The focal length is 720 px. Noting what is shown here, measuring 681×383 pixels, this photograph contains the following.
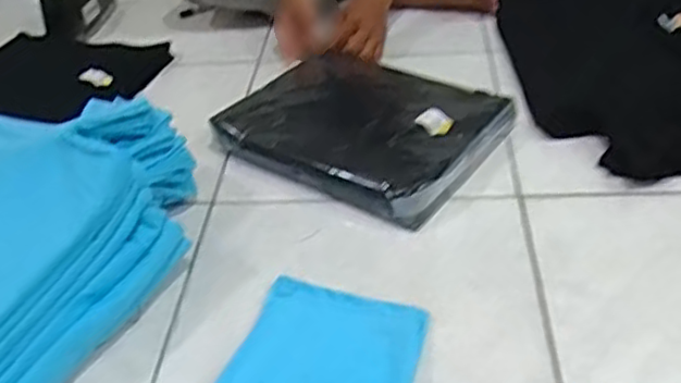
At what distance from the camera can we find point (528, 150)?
0.962 metres

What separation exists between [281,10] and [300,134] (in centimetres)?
45.4

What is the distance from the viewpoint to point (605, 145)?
0.944 meters

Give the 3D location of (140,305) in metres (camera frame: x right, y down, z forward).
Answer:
(-0.217, 0.124, 0.787)

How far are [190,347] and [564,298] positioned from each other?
39.7 centimetres

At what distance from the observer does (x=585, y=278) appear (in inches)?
30.74

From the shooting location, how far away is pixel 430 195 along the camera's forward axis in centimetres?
86.6

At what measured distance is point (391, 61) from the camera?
1.163 metres

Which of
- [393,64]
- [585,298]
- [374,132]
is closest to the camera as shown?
[585,298]

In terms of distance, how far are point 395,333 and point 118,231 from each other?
11.99 inches

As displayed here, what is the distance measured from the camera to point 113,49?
4.208ft

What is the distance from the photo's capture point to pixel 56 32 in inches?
51.49

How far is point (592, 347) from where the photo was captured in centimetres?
71.0

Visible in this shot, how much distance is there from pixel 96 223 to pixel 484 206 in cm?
45.4

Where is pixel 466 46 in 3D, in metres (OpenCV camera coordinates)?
(0.205, -0.237, 1.178)

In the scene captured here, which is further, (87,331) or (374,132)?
(374,132)

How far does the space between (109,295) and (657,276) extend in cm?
58.0

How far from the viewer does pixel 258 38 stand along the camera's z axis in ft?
4.234

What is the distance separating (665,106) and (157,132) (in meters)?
0.675

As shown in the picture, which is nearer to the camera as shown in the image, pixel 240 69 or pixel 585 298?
pixel 585 298

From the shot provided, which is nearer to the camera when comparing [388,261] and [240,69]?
[388,261]

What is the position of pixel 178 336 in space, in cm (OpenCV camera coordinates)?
(-17.3, 15.6, 77.4)

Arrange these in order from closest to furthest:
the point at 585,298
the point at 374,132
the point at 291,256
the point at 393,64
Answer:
the point at 585,298 → the point at 291,256 → the point at 374,132 → the point at 393,64
